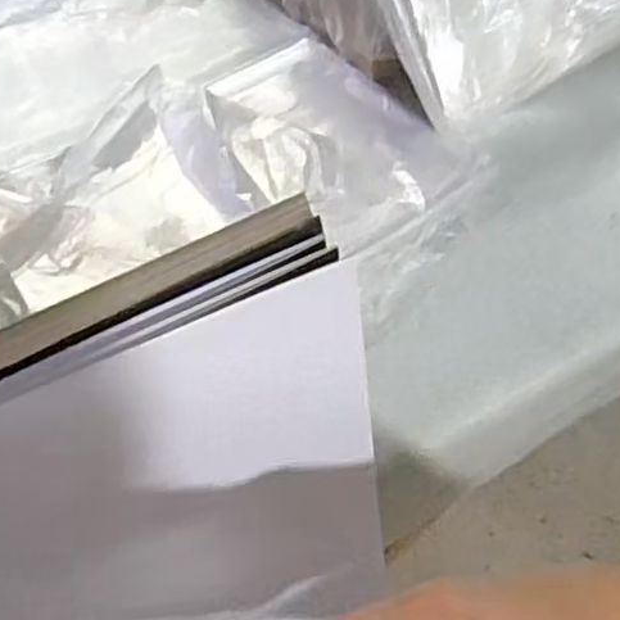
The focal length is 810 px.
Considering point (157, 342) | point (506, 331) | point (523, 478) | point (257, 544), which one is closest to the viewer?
point (157, 342)

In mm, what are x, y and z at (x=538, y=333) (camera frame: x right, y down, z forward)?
(138, 12, 498)

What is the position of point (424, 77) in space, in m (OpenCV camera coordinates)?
(0.081, -0.168, 0.567)

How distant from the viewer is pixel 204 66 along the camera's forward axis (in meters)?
0.64

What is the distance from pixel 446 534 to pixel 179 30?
856 millimetres

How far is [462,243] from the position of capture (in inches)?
21.30

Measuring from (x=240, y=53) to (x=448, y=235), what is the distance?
24.7 centimetres

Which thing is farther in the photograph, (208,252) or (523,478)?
(523,478)

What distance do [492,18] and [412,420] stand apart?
0.30 m

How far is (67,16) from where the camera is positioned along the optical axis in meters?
0.68

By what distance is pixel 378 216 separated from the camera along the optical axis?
54.3 centimetres

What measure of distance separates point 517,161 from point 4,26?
0.44m

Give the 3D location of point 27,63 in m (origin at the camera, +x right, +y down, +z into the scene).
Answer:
(-0.232, -0.203, 0.640)

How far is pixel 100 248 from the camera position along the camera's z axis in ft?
1.73

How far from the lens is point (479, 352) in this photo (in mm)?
496

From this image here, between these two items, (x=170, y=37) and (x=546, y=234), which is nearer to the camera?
(x=546, y=234)

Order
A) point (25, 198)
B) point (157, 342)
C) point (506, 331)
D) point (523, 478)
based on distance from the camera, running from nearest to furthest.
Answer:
point (157, 342) < point (506, 331) < point (25, 198) < point (523, 478)

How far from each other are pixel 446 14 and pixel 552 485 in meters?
0.87

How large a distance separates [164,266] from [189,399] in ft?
0.17

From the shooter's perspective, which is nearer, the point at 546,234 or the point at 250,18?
the point at 546,234

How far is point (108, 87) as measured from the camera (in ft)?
2.06

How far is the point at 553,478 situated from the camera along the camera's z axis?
1.24 metres

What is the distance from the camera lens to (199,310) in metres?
0.29
